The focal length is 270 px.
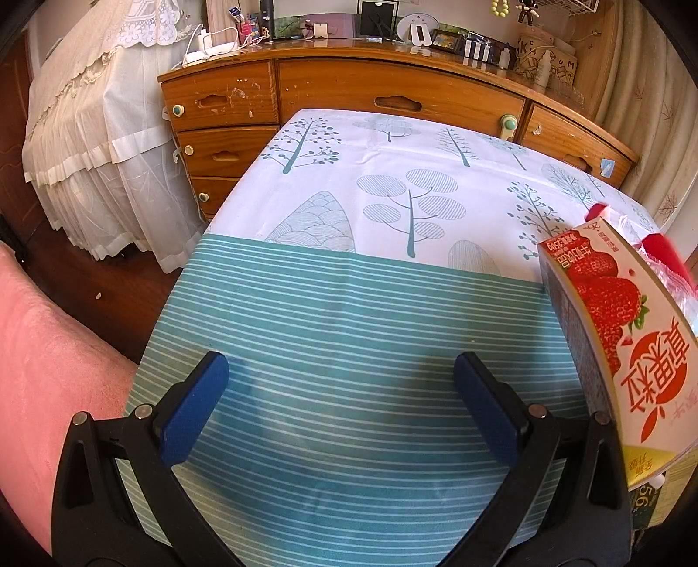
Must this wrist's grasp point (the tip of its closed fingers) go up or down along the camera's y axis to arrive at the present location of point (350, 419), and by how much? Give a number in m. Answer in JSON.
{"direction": "down", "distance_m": 0.025}

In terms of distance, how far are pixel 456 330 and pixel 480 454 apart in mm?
65

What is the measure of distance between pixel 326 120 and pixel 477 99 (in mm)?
317

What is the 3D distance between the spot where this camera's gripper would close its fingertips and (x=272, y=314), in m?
0.039

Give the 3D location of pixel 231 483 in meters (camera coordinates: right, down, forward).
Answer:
(-0.046, 0.089, 0.080)

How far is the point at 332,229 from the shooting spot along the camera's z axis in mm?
167

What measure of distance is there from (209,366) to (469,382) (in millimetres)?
104

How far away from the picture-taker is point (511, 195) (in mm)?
202

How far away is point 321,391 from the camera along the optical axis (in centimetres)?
10.8

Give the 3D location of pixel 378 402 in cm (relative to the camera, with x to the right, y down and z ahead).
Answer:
(1.6, 5.5, 10.5)

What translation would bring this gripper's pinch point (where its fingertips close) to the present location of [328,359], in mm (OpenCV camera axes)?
(-7, 2, -12)

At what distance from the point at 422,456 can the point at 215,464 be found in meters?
0.089

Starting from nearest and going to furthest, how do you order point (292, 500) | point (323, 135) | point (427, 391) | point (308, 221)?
point (292, 500), point (427, 391), point (308, 221), point (323, 135)

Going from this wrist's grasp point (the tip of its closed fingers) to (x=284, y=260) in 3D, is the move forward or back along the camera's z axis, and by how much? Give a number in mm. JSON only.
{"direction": "forward", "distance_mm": 22}

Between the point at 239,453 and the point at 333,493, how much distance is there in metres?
0.043

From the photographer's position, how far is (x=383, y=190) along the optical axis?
0.632ft

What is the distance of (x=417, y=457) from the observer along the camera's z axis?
0.089m

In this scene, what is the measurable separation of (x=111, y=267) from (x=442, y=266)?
1.465 m

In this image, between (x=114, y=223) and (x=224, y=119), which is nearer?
(x=224, y=119)

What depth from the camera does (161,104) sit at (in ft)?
1.816

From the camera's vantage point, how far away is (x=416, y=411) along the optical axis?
0.102 metres

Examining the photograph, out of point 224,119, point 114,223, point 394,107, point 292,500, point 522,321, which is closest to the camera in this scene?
point 292,500

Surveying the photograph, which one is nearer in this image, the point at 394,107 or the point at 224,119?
the point at 394,107

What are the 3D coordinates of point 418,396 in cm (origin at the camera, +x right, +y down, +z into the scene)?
(3.4, 5.4, 10.6)

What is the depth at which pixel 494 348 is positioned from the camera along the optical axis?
0.389ft

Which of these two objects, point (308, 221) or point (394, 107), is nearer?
point (308, 221)

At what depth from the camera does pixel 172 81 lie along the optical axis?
0.433 metres
